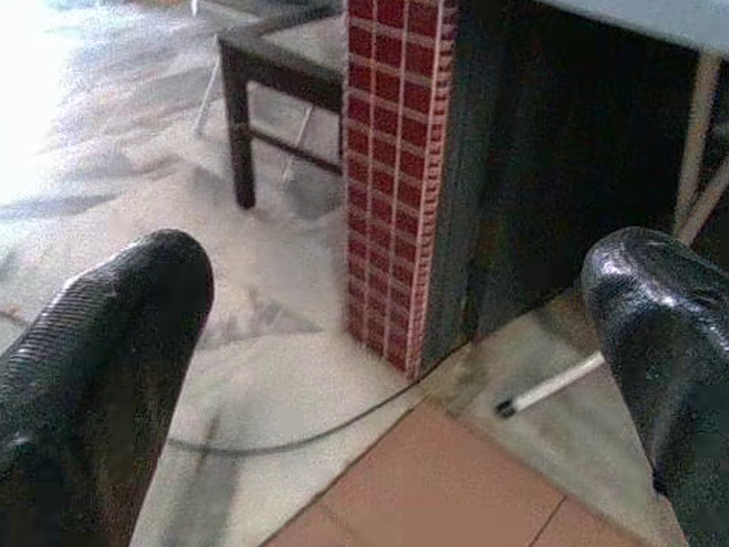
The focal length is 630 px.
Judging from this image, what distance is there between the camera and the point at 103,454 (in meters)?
0.07

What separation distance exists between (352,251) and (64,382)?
947mm

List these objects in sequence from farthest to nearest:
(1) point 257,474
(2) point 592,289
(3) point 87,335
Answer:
1. (1) point 257,474
2. (2) point 592,289
3. (3) point 87,335

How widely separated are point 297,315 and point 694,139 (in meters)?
0.70

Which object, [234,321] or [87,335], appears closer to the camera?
[87,335]

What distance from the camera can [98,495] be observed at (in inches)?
2.60

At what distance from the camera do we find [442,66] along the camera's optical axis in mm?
720

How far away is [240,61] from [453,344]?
2.194 feet

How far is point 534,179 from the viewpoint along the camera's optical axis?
3.155ft

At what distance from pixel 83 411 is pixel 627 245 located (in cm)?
7.7

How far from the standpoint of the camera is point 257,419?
3.248ft

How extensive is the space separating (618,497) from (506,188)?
47.0 cm

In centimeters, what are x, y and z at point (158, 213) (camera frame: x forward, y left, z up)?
(140.5, 46.6, 13.7)

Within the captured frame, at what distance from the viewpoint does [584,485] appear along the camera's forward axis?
0.93 metres

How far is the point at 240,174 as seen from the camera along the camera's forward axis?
1.37 meters

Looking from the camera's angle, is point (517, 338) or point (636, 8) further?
point (517, 338)

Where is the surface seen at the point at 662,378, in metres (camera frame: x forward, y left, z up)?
(0.081, -0.038, -0.013)

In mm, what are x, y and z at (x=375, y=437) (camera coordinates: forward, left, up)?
(974, -15, -249)

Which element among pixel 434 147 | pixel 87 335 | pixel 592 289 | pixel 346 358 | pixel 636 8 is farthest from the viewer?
pixel 346 358

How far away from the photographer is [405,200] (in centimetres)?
86.6

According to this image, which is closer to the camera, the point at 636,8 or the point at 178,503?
the point at 636,8

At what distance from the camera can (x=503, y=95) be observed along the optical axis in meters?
0.82
